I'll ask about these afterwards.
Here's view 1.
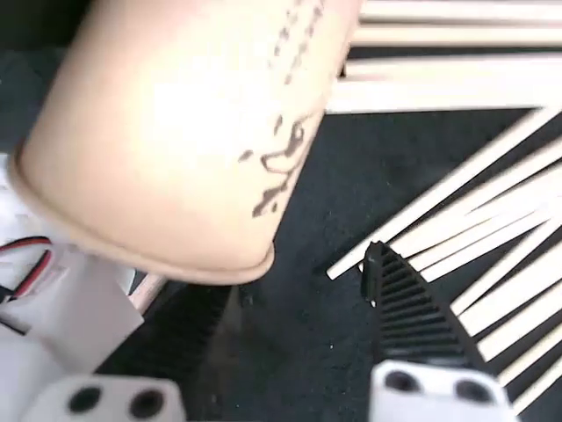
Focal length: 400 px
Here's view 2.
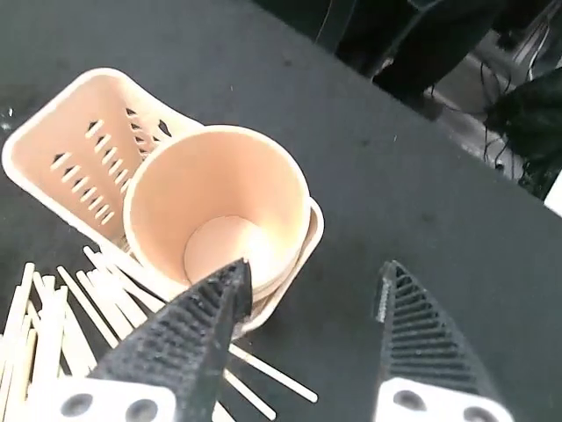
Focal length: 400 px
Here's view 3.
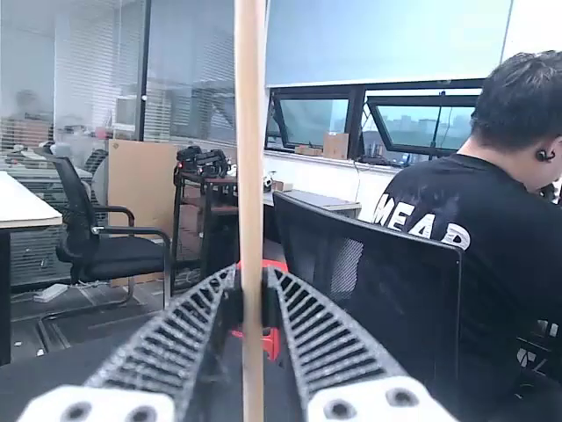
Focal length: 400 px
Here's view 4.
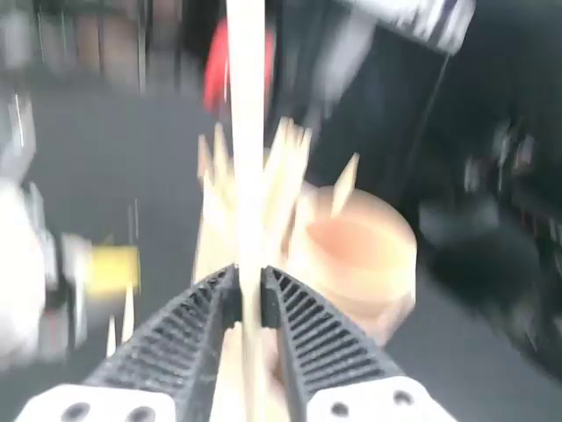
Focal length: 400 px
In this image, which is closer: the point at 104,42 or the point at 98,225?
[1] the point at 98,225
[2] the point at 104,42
1
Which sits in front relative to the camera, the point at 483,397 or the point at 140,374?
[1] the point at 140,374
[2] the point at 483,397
1
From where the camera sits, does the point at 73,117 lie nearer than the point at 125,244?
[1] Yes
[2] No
2
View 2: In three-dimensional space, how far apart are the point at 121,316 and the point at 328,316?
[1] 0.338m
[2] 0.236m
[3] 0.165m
3
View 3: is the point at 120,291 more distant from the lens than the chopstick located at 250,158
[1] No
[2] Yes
2
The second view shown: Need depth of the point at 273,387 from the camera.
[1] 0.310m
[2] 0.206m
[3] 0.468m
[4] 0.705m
1
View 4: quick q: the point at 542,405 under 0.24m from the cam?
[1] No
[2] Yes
1
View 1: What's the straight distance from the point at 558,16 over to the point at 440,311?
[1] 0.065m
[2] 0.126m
2
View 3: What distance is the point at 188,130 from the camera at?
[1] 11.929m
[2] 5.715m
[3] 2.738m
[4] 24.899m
3
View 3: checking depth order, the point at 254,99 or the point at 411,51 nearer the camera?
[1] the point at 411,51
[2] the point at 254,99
2
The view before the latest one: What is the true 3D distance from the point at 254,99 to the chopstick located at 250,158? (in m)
0.016m
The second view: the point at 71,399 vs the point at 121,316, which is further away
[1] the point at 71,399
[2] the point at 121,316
2
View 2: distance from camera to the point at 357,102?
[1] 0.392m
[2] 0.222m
1
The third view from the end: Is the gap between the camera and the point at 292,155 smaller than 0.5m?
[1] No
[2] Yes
2
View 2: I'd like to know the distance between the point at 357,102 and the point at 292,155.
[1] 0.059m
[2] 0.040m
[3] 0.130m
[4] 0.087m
4
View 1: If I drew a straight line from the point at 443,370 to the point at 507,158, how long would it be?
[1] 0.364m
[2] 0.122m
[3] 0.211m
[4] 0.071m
2
